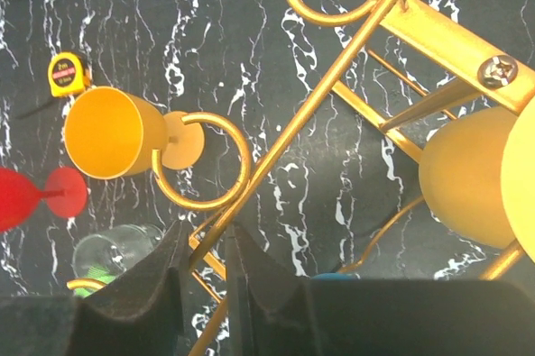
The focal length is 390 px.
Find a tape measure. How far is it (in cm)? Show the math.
Location: (68, 76)
Opposite edges: (64, 52), (72, 93)
Span in the image = √((72 - 64)² + (93 - 52)²) = 42 px
Actual span ≈ 5.9 cm
Distance = focal length · actual span / span in the image = 390 · 5.9 / 42 = 54.8 cm
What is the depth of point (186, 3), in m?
0.50
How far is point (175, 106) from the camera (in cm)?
50.7
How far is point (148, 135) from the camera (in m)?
0.35
